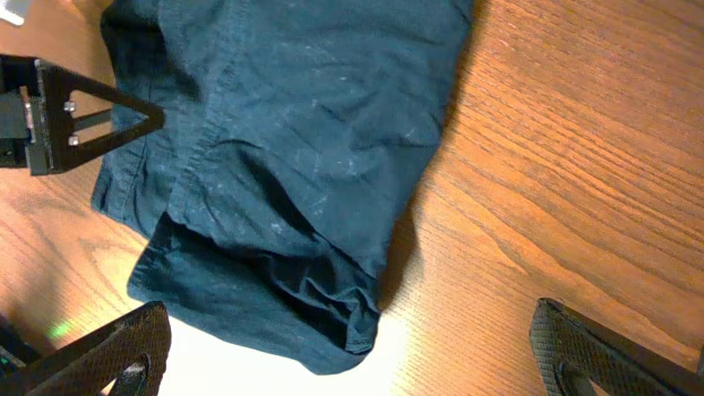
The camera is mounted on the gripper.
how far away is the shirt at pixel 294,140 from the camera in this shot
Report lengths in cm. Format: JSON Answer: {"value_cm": 29.8}
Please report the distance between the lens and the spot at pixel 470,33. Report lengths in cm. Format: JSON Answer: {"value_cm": 26.9}
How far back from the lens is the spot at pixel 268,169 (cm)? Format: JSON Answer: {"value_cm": 31.2}
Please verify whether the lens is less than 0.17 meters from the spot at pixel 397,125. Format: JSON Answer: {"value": false}
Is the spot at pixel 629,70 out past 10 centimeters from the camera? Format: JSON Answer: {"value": true}
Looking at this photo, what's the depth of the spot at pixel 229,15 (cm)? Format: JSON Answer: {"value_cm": 29.3}
